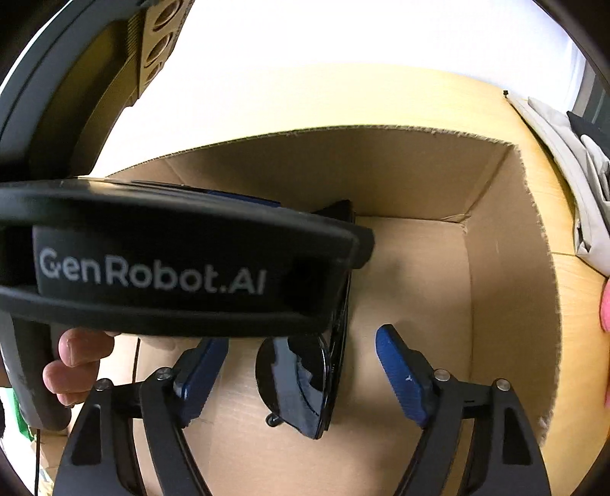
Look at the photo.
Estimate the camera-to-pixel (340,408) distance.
about 0.109 m
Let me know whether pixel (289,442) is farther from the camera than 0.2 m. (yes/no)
no
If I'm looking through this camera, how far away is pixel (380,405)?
about 0.107 m
